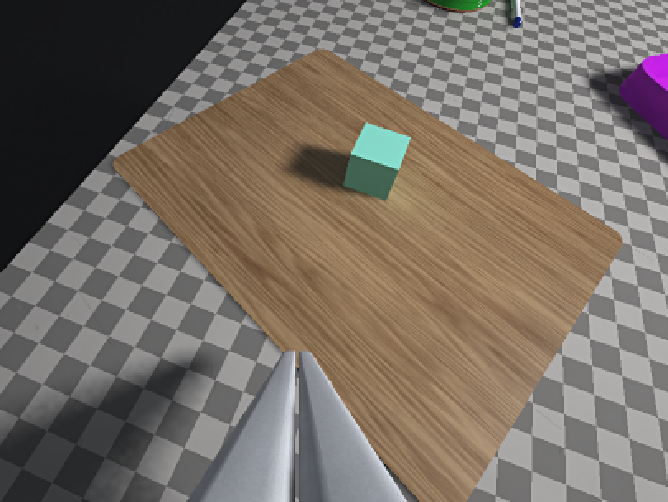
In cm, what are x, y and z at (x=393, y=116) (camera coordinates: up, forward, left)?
(11.0, 29.5, -4.8)

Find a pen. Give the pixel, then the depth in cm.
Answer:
(515, 4), 40.0 cm

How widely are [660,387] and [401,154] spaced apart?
0.189 m

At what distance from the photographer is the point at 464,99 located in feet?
1.045

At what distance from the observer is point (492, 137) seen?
298 mm

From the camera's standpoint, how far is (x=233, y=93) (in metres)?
0.288

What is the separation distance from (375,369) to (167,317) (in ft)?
0.380

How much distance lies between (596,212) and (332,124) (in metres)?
0.200

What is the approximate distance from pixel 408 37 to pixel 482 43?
7.5 cm

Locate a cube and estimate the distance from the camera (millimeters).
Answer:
(375, 161), 226 millimeters

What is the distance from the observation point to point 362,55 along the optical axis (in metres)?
0.334

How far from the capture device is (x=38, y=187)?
4.136 ft

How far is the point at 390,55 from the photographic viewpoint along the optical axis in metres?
0.339

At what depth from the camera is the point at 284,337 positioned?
197 mm

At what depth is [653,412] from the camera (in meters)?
0.208

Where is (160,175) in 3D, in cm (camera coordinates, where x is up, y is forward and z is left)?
(5.2, 23.7, 12.0)
